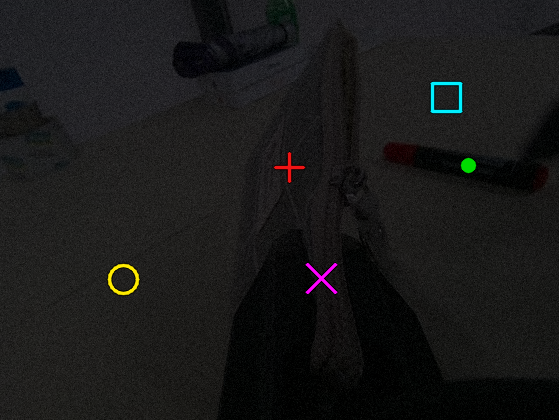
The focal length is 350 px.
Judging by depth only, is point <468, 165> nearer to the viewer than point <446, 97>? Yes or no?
Yes
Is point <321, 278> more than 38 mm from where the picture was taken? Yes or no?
Yes
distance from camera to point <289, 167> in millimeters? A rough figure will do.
123 mm
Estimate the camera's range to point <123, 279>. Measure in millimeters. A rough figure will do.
244 mm
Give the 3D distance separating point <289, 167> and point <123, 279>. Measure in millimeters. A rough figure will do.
178 mm
